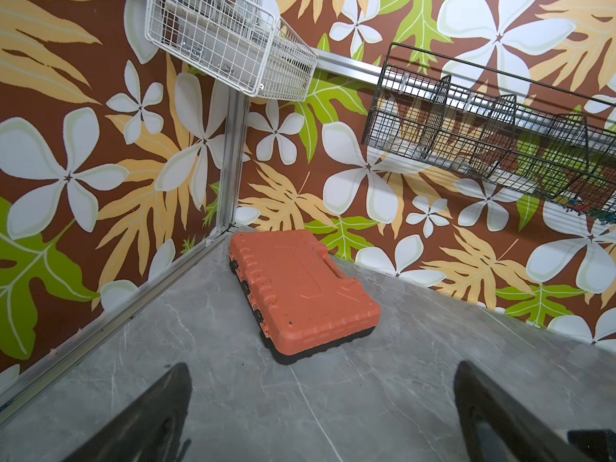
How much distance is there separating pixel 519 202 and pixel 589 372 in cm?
34.6

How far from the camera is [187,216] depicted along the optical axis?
22.73 inches

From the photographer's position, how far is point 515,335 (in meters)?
0.56

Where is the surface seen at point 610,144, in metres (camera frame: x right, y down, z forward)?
(0.558, -0.150, 0.456)

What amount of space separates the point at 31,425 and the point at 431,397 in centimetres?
46.3

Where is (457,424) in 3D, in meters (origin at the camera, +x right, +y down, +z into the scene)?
(0.207, 0.248, 0.354)

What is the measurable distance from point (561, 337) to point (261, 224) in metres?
0.77

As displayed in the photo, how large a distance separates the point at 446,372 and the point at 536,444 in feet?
1.46

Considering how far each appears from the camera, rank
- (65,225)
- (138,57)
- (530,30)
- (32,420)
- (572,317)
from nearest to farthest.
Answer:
(32,420) < (65,225) < (138,57) < (530,30) < (572,317)

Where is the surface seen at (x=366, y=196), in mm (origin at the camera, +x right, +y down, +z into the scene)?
(144, -77, 633)

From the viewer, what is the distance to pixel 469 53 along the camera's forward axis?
0.48 m

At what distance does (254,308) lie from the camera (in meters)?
0.41

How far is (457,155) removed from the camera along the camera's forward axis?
532 mm

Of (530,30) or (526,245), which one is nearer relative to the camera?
(530,30)

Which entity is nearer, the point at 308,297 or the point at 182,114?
the point at 308,297

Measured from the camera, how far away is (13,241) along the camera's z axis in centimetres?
28.4

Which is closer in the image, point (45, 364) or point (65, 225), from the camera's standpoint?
point (65, 225)

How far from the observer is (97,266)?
39.4 cm

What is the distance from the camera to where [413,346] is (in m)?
0.46

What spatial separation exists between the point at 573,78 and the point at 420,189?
31.9 centimetres

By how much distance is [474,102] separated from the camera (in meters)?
0.48

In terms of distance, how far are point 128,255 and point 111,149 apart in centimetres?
16.8

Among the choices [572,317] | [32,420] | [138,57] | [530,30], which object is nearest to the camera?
[32,420]
